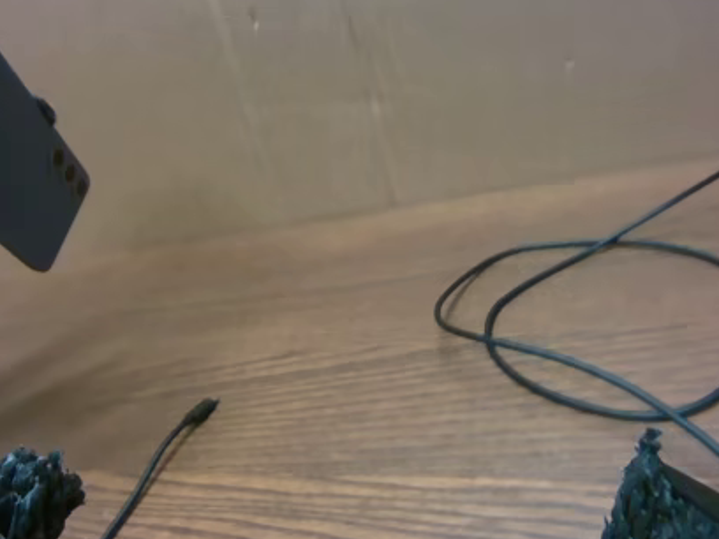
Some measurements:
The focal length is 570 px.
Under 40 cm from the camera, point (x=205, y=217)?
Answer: Nope
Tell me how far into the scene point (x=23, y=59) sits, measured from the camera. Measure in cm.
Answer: About 67.2 cm
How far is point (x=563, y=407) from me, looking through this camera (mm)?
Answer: About 325 mm
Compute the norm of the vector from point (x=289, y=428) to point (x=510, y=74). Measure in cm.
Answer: About 39.3 cm
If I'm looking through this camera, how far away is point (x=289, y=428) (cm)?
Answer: About 37.0 cm
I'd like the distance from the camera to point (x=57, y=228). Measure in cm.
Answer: About 36.1 cm
